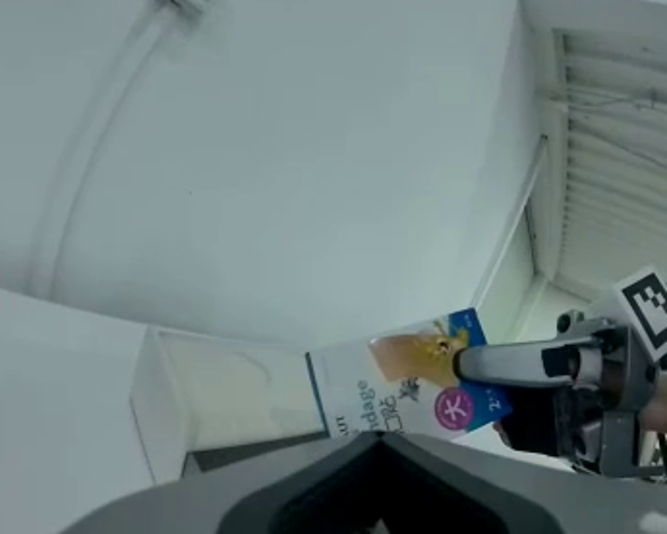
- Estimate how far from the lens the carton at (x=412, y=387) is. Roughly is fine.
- The range from the camera to the carton at (x=412, y=387) is 18 cm.
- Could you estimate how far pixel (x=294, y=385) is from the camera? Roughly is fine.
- Pixel (x=294, y=385) sits 28 cm from the camera.
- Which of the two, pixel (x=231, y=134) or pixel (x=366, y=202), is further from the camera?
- As for pixel (x=231, y=134) and pixel (x=366, y=202), the farther away is pixel (x=366, y=202).
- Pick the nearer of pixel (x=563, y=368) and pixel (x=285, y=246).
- Of pixel (x=285, y=246) and pixel (x=563, y=368), the one nearer the lens is pixel (x=563, y=368).
